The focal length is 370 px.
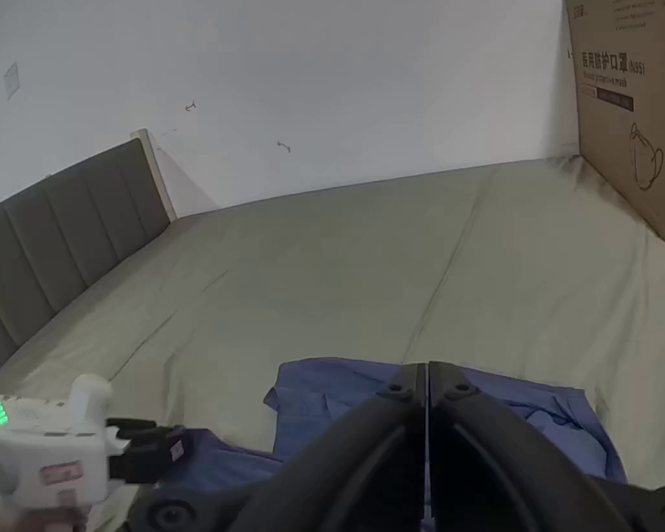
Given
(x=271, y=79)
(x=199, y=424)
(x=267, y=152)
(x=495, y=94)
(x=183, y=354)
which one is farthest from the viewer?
(x=267, y=152)

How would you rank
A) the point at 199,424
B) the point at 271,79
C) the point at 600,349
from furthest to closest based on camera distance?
the point at 271,79
the point at 199,424
the point at 600,349

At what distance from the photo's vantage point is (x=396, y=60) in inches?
36.18

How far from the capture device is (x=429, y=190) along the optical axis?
0.91 metres

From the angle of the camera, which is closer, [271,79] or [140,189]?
[271,79]

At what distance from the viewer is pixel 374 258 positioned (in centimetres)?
67.0

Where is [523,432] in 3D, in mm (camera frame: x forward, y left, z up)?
(69, -40, -39)

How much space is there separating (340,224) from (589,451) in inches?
28.20

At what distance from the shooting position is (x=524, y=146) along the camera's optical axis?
3.048 ft

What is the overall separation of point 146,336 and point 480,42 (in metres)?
1.08

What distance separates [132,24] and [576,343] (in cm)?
164.8

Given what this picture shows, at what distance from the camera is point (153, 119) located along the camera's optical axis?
1.27 meters

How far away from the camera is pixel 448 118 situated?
960mm

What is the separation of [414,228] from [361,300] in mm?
247

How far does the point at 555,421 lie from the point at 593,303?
20.3 cm

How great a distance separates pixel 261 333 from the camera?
1.871 ft

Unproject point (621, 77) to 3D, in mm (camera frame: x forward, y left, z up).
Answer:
(483, -548, 363)

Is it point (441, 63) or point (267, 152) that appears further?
point (267, 152)

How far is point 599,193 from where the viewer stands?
2.056ft

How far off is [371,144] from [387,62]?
0.26 m

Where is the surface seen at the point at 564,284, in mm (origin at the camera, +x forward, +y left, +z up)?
(441, -322, -34)

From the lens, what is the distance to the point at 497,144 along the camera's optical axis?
0.95 m

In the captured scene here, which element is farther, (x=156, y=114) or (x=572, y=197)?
(x=156, y=114)
